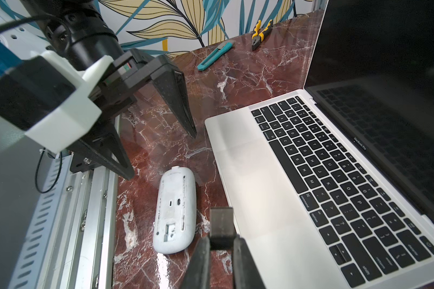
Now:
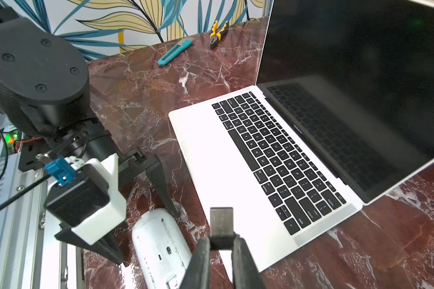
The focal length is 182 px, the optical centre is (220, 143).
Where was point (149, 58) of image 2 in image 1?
[189, 63]
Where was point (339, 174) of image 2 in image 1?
[425, 209]
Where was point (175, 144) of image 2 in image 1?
[209, 154]
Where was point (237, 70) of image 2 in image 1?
[281, 72]
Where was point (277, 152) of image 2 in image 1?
[331, 172]
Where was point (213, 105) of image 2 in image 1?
[253, 112]
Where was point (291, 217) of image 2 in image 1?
[352, 262]
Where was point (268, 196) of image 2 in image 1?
[319, 228]
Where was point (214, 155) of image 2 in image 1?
[252, 170]
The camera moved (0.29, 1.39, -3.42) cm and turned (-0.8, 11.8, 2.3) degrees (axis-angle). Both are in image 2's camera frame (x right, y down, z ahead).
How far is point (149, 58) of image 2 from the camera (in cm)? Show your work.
Match in image 1: (189, 63)
Lens distortion: small, but non-square pixels can throw off triangulation
Estimated depth ≈ 53.7 cm
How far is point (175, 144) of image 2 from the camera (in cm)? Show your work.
Match in image 1: (209, 154)
Lens distortion: small
Corrected for the turn = (209, 154) rotated by (0.8, -11.8, -2.3) degrees = (171, 153)
Shift in y = 153 − 144 = 9 px, too small to triangulate
Estimated depth ≈ 34.4 cm
